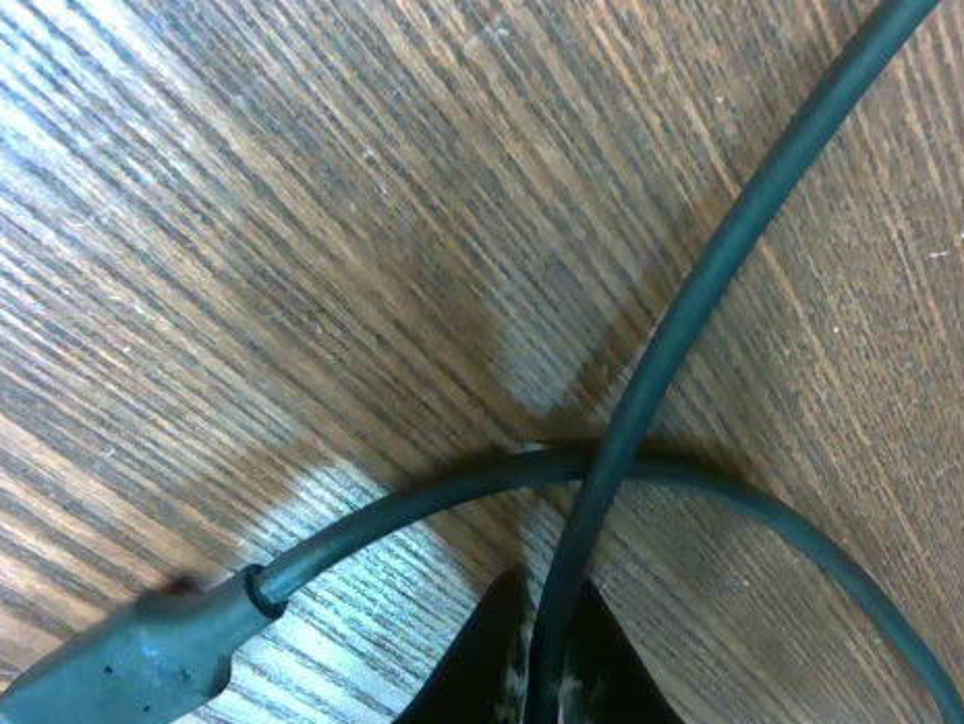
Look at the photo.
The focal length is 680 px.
Give the lateral move that would center the gripper on the black plug. Reply in plain English.
Close to 1.9 inches left.
